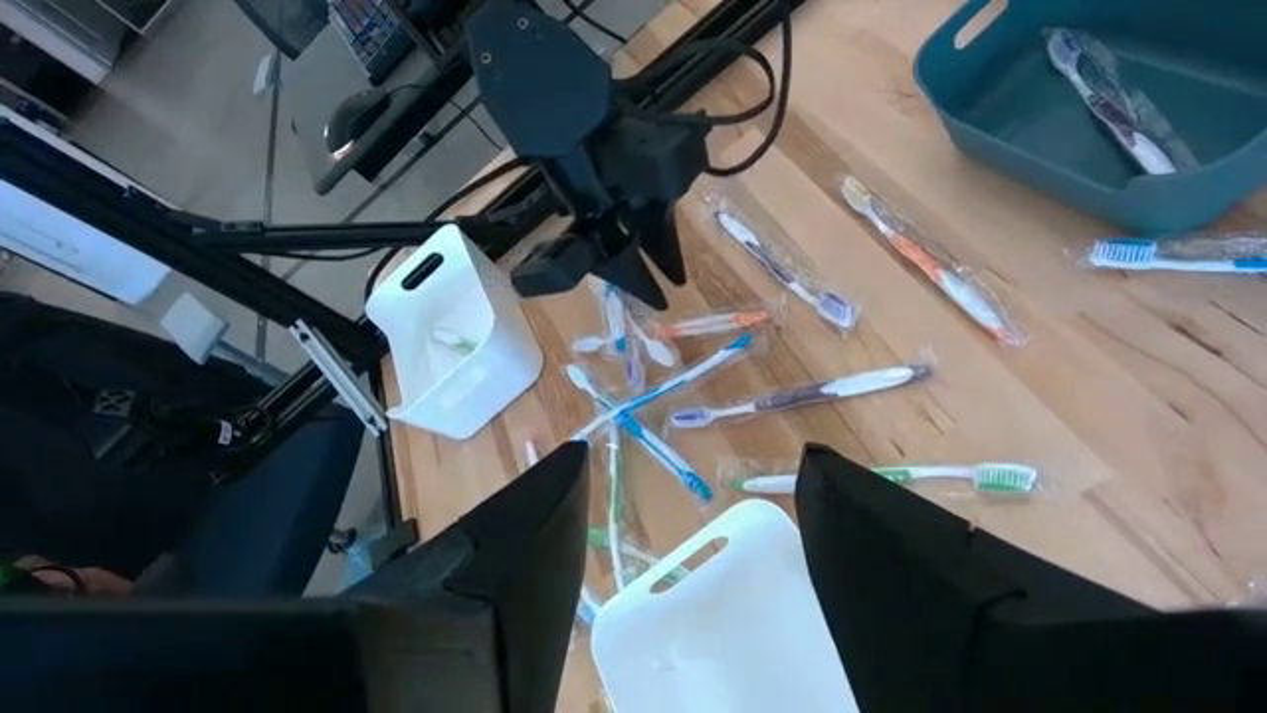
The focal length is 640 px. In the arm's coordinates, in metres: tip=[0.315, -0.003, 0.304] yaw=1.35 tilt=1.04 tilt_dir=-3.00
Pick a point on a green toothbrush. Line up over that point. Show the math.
Green toothbrush: pixel (1004, 478)
Where the gripper would land: (966, 674)
Gap right in the image: about 0.047 m
Gap up in the image: about 0.098 m
Image right, in the arm's axes = (cos(yaw), sin(yaw)) = (cos(1.35), sin(1.35)) = (0.219, 0.976)
Image up, in the arm's axes = (-sin(yaw), cos(yaw)) = (-0.976, 0.219)
Move = gap right * image right + gap up * image up = 0.047 * (0.219, 0.976) + 0.098 * (-0.976, 0.219) = (-0.085, 0.067) m
Goal = tip + move = (0.315, -0.003) + (-0.085, 0.067) = (0.230, 0.064) m
Length of the move = sqrt((-0.085)^2 + 0.067^2) = 0.108 m
Lined up already (within 0.02 m)? 0.108 >= 0.02, so no
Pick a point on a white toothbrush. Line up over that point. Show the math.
White toothbrush: pixel (1141, 147)
Where the gripper would land: (966, 674)
Gap right in the image: about 0.178 m
Gap up in the image: about 0.281 m
Image right, in the arm's axes = (cos(yaw), sin(yaw)) = (cos(1.35), sin(1.35)) = (0.219, 0.976)
Image up, in the arm's axes = (-sin(yaw), cos(yaw)) = (-0.976, 0.219)
Move = gap right * image right + gap up * image up = 0.178 * (0.219, 0.976) + 0.281 * (-0.976, 0.219) = (-0.235, 0.235) m
Goal = tip + move = (0.315, -0.003) + (-0.235, 0.235) = (0.080, 0.232) m
Length of the move = sqrt((-0.235)^2 + 0.235^2) = 0.332 m
Lined up already (within 0.02 m)? 0.332 >= 0.02, so no
